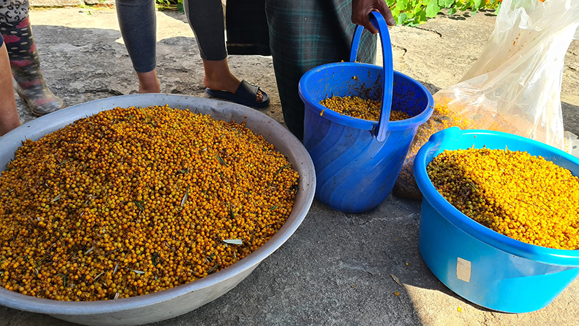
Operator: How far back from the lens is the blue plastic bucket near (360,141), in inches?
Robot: Approx. 36.8 inches
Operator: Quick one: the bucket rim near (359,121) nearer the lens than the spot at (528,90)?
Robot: Yes
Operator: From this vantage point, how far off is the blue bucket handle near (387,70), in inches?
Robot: Approx. 34.4 inches
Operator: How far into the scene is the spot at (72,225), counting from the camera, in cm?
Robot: Approx. 77.6 centimetres
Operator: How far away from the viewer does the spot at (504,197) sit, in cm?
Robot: Approx. 87.4 centimetres
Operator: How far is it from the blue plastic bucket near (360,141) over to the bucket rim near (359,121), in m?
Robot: Approx. 0.050 metres
